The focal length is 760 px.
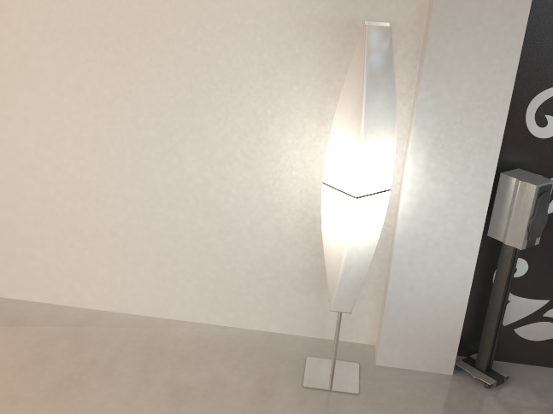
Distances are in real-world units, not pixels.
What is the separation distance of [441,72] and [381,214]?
0.68 metres

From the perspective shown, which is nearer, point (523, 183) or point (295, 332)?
point (523, 183)

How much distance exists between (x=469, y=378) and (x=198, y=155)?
1.84 m

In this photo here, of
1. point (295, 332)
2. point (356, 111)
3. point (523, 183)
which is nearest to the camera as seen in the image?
point (356, 111)

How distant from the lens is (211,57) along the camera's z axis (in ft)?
12.3

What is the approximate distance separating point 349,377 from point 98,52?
6.86ft

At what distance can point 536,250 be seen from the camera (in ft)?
12.9

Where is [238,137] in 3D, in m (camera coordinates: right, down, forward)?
(-0.19, -0.36, 3.88)

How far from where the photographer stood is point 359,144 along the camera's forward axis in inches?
131

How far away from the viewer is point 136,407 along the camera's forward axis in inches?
139

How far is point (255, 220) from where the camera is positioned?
4041 mm

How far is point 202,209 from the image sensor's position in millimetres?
4050

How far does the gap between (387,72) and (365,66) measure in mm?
107

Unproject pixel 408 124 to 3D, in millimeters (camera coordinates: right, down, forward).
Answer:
(641, -401, 3773)

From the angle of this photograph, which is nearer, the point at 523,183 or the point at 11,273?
the point at 523,183

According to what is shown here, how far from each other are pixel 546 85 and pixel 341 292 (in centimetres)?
135

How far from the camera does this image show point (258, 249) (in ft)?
13.5

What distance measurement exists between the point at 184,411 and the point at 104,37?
187 cm

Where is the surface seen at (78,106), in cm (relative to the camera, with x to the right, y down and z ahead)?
(-103, -52, 391)

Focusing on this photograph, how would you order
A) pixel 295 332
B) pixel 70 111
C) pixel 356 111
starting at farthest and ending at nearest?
1. pixel 295 332
2. pixel 70 111
3. pixel 356 111

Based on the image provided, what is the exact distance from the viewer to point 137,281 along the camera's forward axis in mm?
4254

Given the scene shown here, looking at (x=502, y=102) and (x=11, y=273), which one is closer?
(x=502, y=102)

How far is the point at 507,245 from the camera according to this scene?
3761mm
